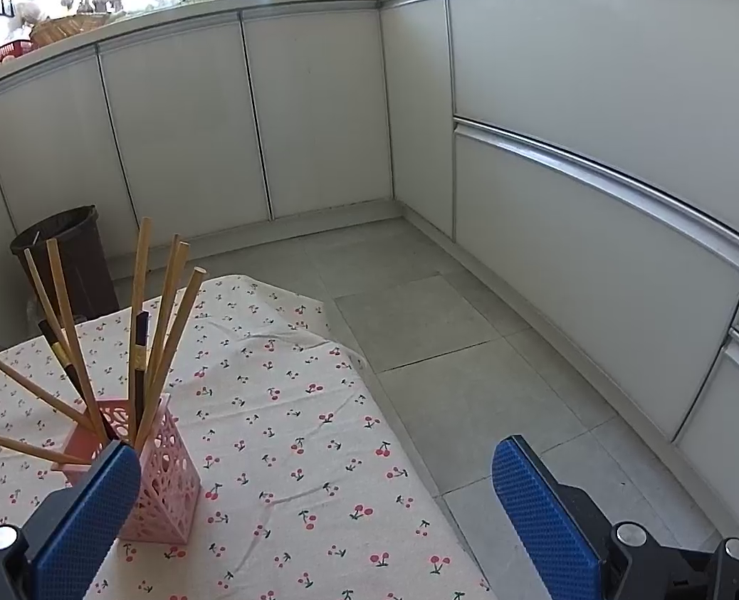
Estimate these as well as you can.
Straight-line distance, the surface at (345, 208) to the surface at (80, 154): 84.4 centimeters.
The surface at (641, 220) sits 54.0 centimeters from the camera.
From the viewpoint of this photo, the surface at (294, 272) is 121.9 centimeters away.
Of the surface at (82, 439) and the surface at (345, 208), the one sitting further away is the surface at (345, 208).
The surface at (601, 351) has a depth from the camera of 68.6 centimeters.
